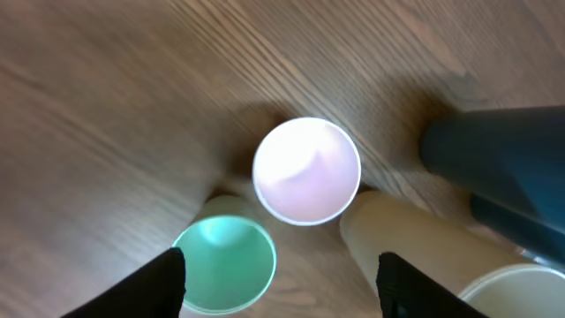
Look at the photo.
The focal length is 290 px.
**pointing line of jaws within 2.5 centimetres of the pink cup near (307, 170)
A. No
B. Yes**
A

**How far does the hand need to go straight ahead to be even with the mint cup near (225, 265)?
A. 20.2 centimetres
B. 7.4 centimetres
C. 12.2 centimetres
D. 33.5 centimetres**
C

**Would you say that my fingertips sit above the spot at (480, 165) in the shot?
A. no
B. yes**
A

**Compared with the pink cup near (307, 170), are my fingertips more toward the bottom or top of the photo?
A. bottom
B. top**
A

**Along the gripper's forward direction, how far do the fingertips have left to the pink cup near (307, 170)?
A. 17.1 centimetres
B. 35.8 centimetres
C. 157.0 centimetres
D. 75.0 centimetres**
A

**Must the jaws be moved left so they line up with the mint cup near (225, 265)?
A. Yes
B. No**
A

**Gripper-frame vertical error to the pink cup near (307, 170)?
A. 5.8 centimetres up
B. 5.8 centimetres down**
B

